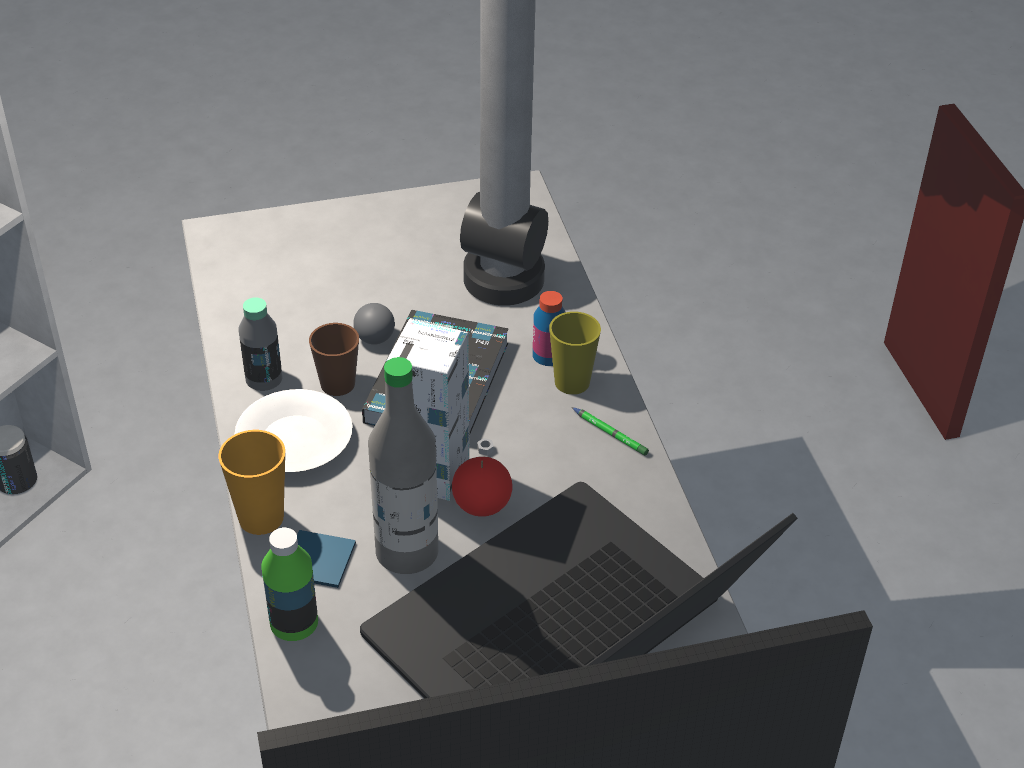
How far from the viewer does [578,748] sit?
59.35 inches

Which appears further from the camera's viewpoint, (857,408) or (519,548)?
(857,408)

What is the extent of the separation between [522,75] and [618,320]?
1.56 metres

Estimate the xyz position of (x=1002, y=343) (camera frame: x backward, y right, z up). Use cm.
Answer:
(-350.6, 108.2, 8.9)

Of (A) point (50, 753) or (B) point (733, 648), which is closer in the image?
(B) point (733, 648)

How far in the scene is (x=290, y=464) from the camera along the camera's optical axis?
78.83 inches

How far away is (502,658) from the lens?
1784 millimetres

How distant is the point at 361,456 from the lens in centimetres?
202.7

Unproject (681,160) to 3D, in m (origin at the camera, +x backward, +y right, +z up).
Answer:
(-3.992, 0.426, 0.561)

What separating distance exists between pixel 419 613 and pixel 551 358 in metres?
0.46

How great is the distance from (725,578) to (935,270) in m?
1.69

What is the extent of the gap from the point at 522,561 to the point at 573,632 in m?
0.12

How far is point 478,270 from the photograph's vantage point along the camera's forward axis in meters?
2.25

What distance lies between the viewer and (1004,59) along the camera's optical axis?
4.36 m

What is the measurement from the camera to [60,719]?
9.057ft

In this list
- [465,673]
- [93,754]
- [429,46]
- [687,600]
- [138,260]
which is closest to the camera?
[687,600]

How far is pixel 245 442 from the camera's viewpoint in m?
1.90

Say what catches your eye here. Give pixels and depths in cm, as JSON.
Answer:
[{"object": "bottle", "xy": [259, 346], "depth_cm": 205.8}, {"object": "ball", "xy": [374, 323], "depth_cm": 214.2}]
